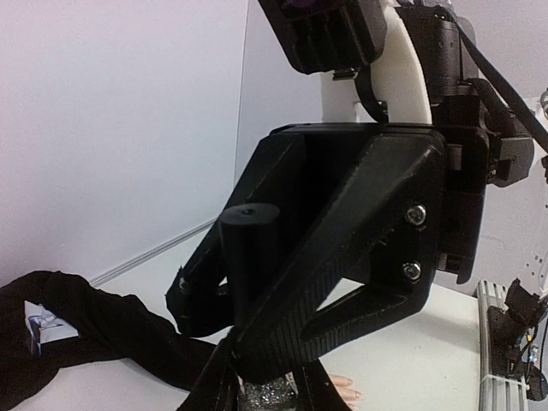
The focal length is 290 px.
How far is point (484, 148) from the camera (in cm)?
8.0
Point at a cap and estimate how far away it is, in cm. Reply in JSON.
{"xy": [248, 248], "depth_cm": 6.6}
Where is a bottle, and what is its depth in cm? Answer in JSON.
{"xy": [270, 398], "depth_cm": 6.7}
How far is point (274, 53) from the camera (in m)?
0.71
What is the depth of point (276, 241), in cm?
6.9
